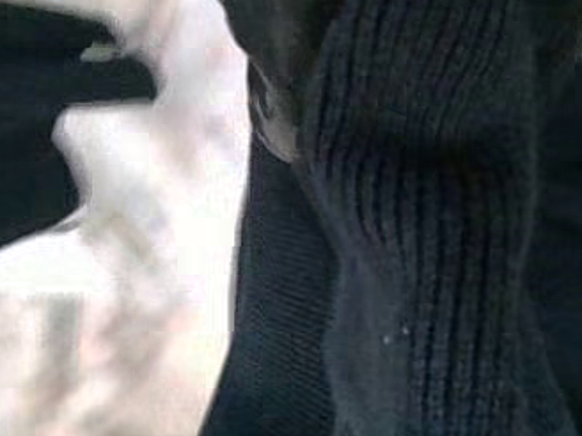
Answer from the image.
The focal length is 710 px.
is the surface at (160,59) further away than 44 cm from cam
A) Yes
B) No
A) Yes
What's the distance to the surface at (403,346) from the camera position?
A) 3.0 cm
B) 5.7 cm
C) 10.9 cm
B) 5.7 cm
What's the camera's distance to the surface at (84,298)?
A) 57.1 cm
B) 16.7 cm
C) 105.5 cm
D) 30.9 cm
C) 105.5 cm
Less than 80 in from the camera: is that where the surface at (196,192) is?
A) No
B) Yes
B) Yes
